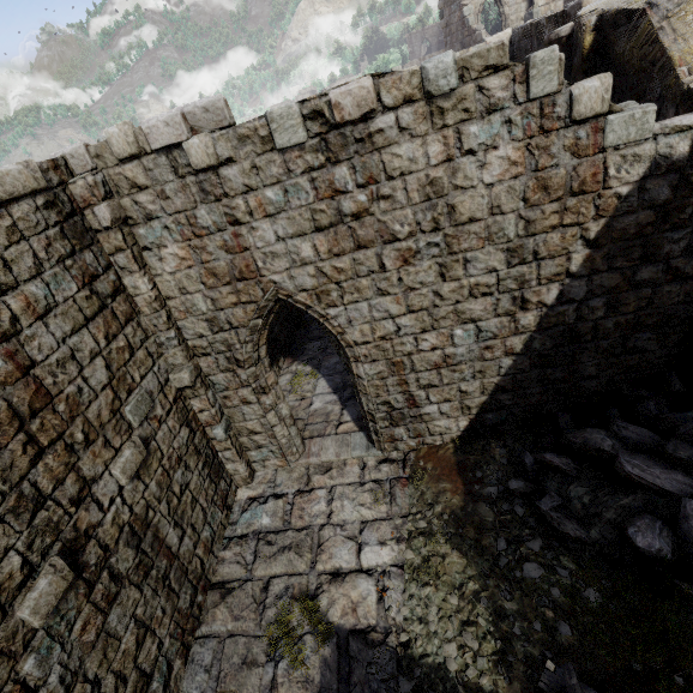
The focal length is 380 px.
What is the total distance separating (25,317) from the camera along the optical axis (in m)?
4.39

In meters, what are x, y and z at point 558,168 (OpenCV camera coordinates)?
(2.77, -2.35, 5.08)

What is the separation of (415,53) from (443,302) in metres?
78.7

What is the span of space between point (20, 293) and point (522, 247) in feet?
21.6

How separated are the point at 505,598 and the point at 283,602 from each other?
3.42 meters

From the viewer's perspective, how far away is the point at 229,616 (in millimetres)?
6351

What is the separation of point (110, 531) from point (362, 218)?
5549 millimetres

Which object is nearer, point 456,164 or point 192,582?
point 456,164

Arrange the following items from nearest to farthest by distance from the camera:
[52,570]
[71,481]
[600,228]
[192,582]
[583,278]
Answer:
[52,570] → [71,481] → [600,228] → [583,278] → [192,582]

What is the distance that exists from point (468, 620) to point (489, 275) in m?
4.96

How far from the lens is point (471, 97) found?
4751mm

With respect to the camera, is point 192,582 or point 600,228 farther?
point 192,582

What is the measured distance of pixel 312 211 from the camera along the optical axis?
555 centimetres

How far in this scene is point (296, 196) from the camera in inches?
215

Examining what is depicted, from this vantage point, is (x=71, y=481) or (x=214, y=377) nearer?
(x=71, y=481)

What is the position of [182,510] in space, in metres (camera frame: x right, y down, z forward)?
(-2.84, 2.82, 6.60)

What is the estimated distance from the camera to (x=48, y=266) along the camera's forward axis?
4.77 metres

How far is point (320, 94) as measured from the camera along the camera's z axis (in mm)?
4770

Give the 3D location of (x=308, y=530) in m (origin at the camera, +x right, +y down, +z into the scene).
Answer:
(-0.72, 3.44, 7.26)

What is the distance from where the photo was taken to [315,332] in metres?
13.9

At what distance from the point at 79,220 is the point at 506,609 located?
812 cm

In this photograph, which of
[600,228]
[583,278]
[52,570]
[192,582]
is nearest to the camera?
[52,570]

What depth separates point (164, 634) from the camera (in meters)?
5.66
